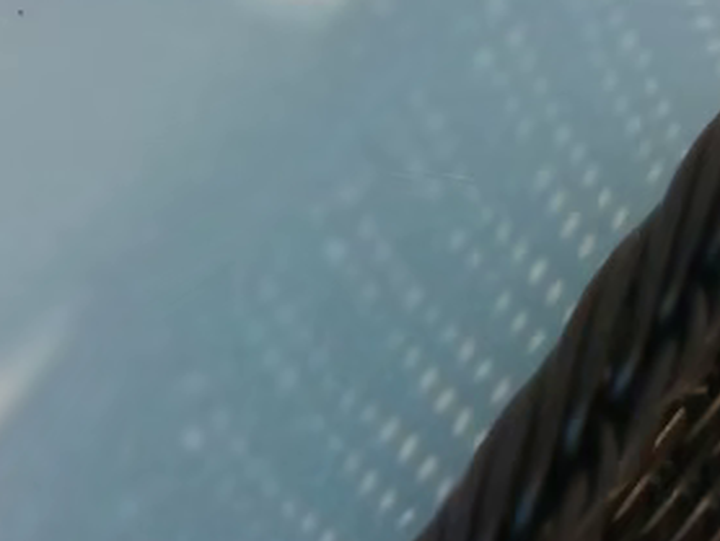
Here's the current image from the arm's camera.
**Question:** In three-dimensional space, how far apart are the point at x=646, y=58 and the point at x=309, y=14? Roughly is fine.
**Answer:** approximately 7 centimeters

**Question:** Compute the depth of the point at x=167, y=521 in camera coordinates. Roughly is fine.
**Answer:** approximately 25 centimeters

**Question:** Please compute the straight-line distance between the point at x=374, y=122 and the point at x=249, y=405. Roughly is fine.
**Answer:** approximately 6 centimeters

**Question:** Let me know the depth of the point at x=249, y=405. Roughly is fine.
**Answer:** approximately 25 centimeters

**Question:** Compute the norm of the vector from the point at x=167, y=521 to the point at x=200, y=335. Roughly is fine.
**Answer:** approximately 3 centimeters

